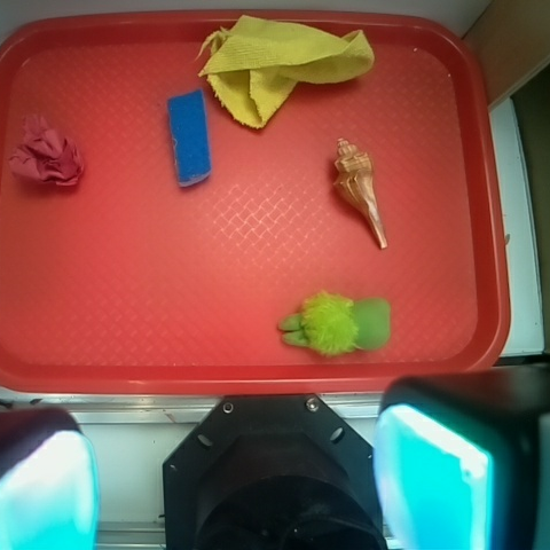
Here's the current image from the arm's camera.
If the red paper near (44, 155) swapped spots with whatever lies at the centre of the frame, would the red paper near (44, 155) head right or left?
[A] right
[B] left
[A]
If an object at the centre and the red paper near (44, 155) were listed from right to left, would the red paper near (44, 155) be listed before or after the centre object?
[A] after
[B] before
[A]
